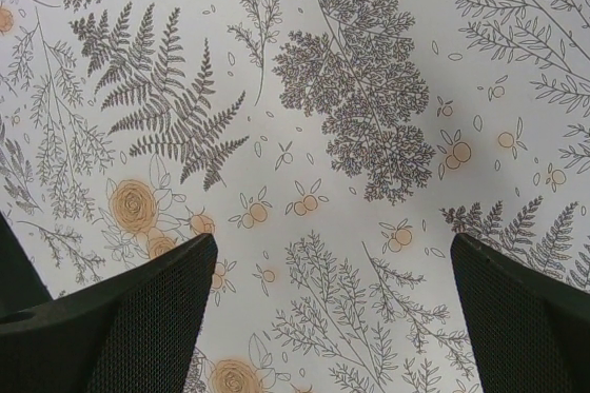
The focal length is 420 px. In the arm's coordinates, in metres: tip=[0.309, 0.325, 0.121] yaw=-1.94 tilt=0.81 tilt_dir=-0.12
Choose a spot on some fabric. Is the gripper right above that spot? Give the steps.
Fabric: at (330, 100)
Where the gripper would land: (379, 205)
Error right in the image ≈ -0.030 m
Error up in the image ≈ 0.063 m
Image right, in the arm's axes = (cos(yaw), sin(yaw)) = (cos(-1.94), sin(-1.94)) = (-0.361, -0.933)
Image up, in the arm's axes = (-sin(yaw), cos(yaw)) = (0.933, -0.361)
Move = error right × image right + error up × image up = -0.030 × (-0.361, -0.933) + 0.063 × (0.933, -0.361) = (0.070, 0.005) m
Target = tip + move = (0.309, 0.325) + (0.070, 0.005) = (0.379, 0.330) m
Distance to move = √(0.070² + 0.005²) = 0.070 m
Lined up (within 0.02 m)? 0.070 ≥ 0.02, so no
